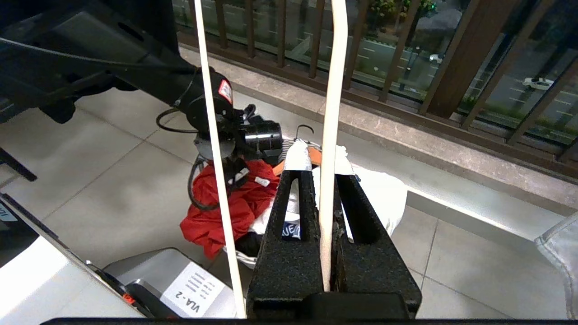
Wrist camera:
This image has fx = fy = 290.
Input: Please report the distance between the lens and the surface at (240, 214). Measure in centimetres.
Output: 64 cm.
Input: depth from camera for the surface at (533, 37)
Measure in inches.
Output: 26 in.
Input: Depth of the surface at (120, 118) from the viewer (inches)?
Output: 58 in.
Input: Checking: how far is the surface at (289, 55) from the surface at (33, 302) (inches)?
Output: 38 in.
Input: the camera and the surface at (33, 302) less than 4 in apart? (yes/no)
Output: No.
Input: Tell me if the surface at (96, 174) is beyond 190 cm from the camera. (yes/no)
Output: No.
